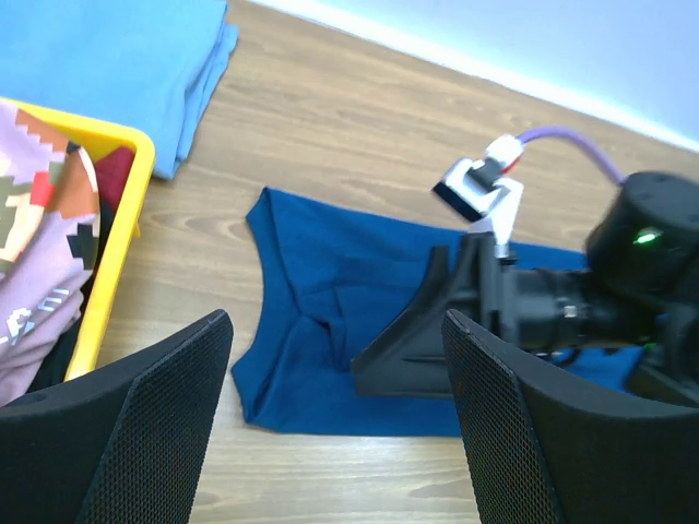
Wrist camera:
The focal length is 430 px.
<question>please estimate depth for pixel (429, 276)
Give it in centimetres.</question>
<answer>32.7 cm.</answer>
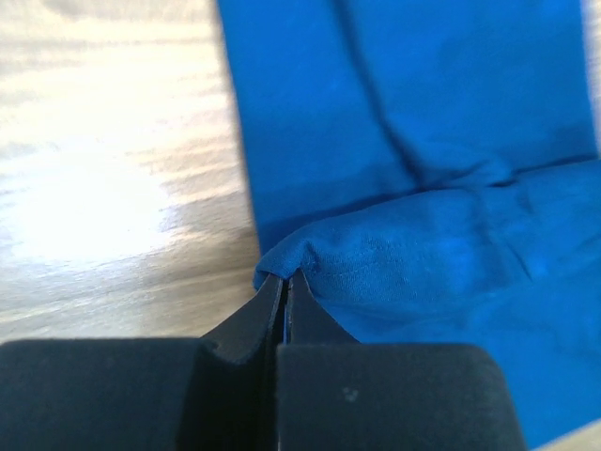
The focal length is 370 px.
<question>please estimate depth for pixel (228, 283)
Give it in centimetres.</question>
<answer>17.3 cm.</answer>
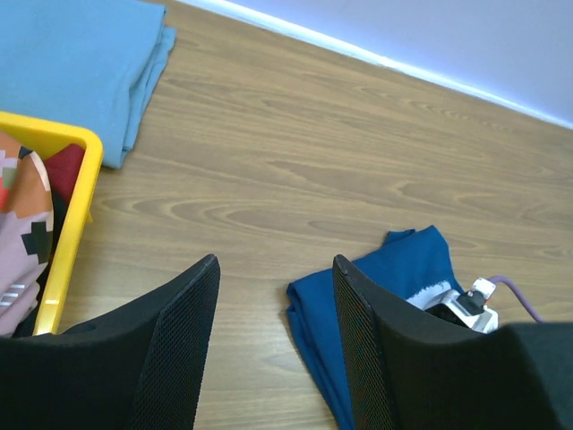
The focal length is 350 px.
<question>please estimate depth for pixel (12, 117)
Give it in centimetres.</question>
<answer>27.0 cm.</answer>
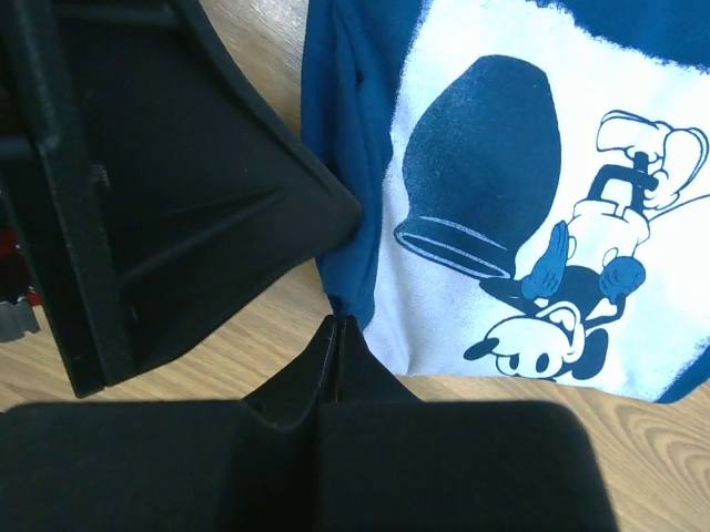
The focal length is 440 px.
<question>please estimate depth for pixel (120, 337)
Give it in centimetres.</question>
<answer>7.4 cm.</answer>
